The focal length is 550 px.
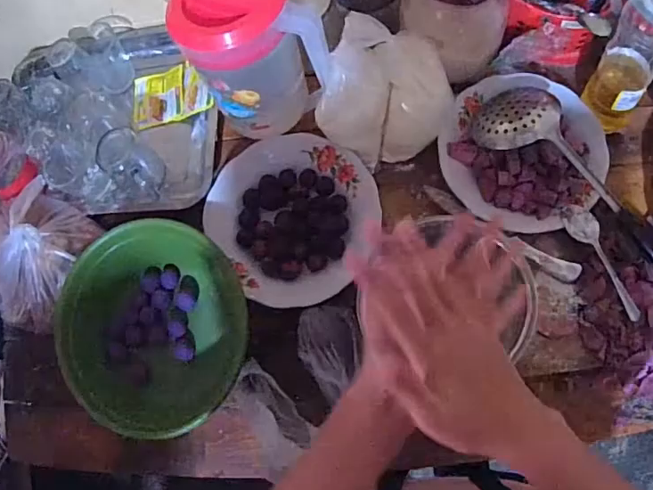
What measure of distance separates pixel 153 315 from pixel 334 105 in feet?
1.095

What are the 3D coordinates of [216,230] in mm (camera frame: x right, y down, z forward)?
(-135, -16, 662)

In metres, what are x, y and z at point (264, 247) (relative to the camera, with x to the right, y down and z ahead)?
(-0.074, 0.003, 0.651)

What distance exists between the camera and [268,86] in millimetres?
602

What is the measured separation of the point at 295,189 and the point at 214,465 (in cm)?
34.3

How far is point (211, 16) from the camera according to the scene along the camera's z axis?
20.16 inches

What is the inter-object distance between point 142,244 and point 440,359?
446mm

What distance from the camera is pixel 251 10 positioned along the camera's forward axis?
50.4cm

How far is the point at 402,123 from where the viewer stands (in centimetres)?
64.2

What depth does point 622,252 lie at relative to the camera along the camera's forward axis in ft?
1.908

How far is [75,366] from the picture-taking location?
0.589 metres

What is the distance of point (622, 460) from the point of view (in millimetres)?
1205

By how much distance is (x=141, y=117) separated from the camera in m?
0.748

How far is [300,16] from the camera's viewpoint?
1.662 feet

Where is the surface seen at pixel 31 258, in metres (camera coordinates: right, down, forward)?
(-0.366, 0.022, 0.607)
